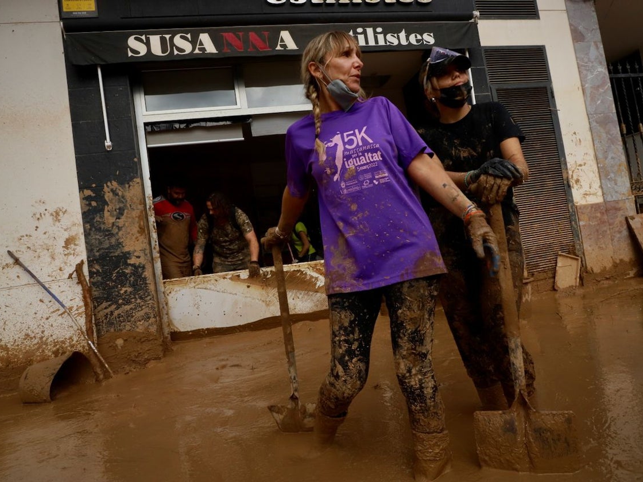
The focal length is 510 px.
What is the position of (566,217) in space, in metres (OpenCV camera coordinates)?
(3.11, -0.30, 6.53)

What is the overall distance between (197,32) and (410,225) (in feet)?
14.2

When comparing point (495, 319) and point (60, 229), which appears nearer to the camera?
point (495, 319)

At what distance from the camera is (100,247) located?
5.10 metres

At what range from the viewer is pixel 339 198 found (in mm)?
2131

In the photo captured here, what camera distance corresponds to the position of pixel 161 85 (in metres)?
5.80

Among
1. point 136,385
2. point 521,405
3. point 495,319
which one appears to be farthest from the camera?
point 136,385

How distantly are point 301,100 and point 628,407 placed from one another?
15.7 ft

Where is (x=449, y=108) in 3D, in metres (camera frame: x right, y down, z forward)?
(0.67, -0.69, 2.67)

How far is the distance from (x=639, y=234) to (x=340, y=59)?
19.2 feet

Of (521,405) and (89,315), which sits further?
(89,315)

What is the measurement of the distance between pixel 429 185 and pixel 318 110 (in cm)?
57

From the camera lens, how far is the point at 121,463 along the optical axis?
263 centimetres

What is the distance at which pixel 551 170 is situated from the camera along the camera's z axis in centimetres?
655

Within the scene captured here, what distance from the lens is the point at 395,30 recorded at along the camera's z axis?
5904 millimetres

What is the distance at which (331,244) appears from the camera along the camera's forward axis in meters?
2.20

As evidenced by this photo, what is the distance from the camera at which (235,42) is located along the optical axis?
5510mm

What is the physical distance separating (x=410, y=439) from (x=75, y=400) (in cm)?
293

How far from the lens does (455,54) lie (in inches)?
105

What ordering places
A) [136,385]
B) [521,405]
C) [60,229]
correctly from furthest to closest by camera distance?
[60,229] → [136,385] → [521,405]

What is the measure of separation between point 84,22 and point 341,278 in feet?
15.1

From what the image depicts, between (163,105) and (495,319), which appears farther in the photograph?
(163,105)

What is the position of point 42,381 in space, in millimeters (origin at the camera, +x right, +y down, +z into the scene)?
(-2269, 1140, 4159)
